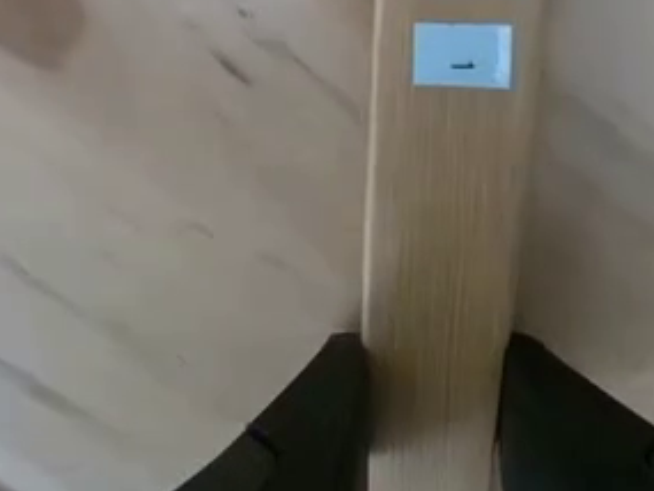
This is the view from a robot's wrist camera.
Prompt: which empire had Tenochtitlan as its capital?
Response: The Aztec Empire

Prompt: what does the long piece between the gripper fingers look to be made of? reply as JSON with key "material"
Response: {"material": "wood"}

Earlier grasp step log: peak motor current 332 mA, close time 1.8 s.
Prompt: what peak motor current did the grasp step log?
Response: The grasp step logged a peak motor current of 332 mA.

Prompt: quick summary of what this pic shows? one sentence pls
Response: Two black gripper fingers are on either side of a long, light wooden piece with a pale blue sticker on it, over a pale surface with darker streaks.

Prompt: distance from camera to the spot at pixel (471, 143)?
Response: 78 mm

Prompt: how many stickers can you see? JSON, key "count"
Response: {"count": 1}

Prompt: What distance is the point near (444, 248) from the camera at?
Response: 81 mm

